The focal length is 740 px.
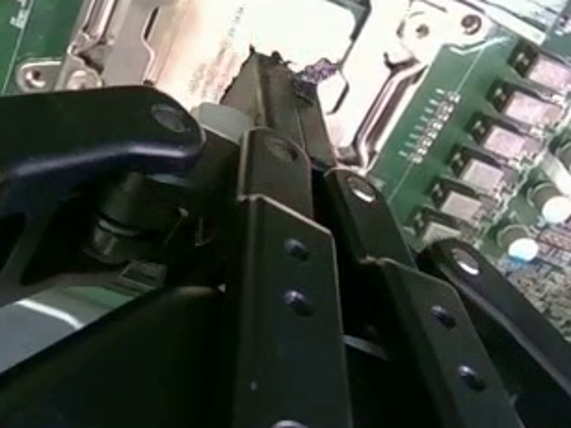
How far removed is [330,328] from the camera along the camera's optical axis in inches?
3.33

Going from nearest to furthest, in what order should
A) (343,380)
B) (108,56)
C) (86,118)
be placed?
(343,380)
(86,118)
(108,56)

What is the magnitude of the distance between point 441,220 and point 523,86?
41 mm

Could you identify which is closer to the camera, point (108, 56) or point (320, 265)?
point (320, 265)

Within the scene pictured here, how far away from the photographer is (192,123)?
113 mm

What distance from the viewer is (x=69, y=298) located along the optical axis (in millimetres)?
208

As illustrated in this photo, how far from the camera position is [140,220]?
0.109m

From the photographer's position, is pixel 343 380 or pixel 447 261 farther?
pixel 447 261

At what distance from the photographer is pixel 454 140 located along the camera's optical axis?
19.9 centimetres

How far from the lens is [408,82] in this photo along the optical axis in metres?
0.184

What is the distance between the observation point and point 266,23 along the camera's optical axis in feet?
0.560

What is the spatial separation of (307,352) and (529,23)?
0.133 m

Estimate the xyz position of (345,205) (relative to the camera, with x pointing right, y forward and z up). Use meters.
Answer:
(0.009, 0.118, 0.002)

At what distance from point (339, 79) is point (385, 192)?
4.0 cm

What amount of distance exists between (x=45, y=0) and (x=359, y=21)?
0.076 meters

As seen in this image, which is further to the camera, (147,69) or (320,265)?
(147,69)

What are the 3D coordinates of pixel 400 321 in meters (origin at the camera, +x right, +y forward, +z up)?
(0.014, 0.094, -0.013)

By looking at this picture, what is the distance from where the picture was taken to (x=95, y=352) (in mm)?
75

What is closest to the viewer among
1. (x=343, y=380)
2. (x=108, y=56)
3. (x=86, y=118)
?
(x=343, y=380)

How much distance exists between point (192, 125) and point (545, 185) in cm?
12.6

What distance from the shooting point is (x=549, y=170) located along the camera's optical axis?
0.206 metres

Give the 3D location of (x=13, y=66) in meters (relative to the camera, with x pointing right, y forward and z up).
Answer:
(-0.069, 0.179, 0.037)

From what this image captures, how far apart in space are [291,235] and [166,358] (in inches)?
1.02
